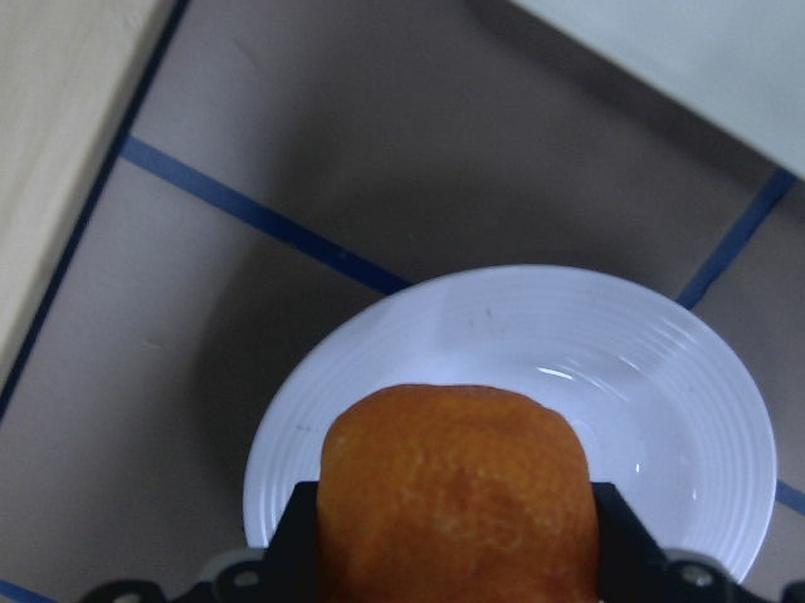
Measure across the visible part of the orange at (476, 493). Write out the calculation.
Physical span ≈ 6.4 cm
Edges: (318, 493), (591, 493)
Span in the image = 591 - 318 = 273 px
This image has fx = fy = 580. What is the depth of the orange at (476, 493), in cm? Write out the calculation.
Depth = focal length · physical span / span in the image = 580 · 6.4 / 273 = 13.6 cm
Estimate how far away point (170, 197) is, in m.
0.23
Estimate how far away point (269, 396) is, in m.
0.26
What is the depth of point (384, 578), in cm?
12.2
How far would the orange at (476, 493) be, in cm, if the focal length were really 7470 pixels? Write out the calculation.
Depth = focal length · physical span / span in the image = 7470 · 6.4 / 273 = 175.1 cm
